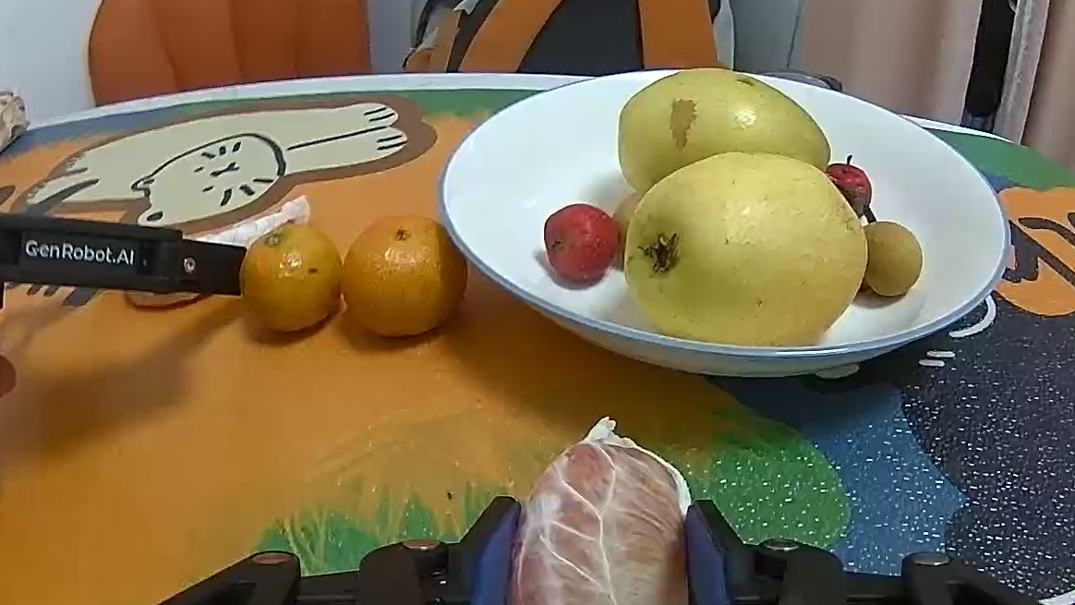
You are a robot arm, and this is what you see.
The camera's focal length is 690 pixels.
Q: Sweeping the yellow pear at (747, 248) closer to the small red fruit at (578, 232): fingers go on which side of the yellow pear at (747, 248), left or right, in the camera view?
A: right
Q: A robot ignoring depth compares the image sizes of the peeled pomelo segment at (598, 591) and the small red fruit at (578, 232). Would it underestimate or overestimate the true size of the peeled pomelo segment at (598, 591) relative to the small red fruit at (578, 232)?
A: overestimate
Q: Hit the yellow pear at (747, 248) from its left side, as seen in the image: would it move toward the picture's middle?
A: no
